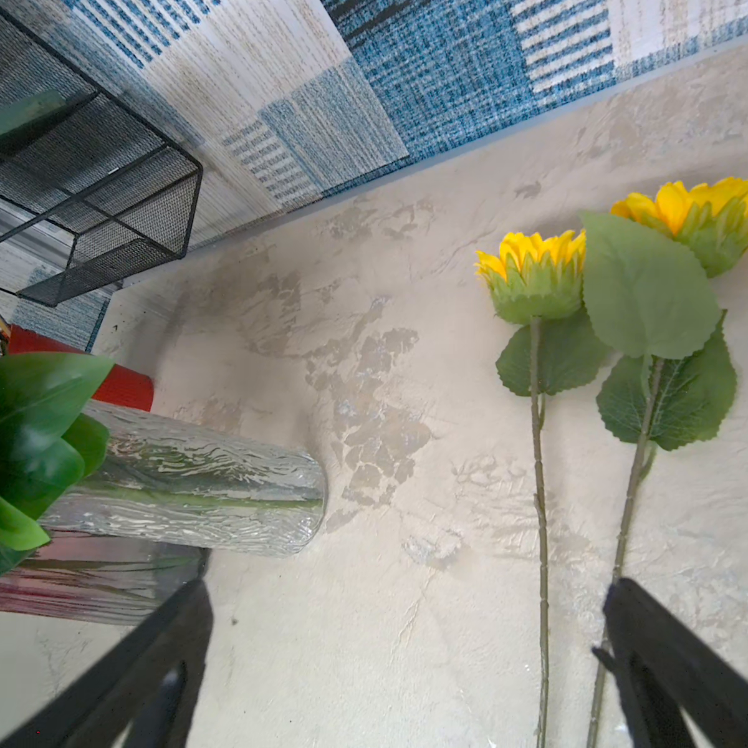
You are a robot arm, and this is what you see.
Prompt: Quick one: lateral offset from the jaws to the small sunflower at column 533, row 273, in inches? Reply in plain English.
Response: Seen from the wrist camera, the small sunflower at column 533, row 273 is offset from the fingertips by 3.0 inches right.

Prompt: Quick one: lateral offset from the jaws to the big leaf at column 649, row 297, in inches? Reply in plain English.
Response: Seen from the wrist camera, the big leaf at column 649, row 297 is offset from the fingertips by 5.3 inches right.

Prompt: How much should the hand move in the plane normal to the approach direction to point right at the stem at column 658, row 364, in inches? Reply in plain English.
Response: To center the stem at column 658, row 364 on the tool axis, the gripper moves 5.8 inches right and 0.8 inches down.

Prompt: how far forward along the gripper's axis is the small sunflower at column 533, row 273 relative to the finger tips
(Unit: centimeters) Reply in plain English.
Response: Along the gripper's pointing direction, the small sunflower at column 533, row 273 lies ahead of the fingertips by 20.2 centimeters.

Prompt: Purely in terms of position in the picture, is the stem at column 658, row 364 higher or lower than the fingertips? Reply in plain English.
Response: In the picture, the stem at column 658, row 364 appears higher than the fingertips.

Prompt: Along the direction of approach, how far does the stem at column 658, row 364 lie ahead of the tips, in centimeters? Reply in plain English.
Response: Depth-wise, along the approach, the stem at column 658, row 364 lies in front of the fingers by 16.4 centimeters.

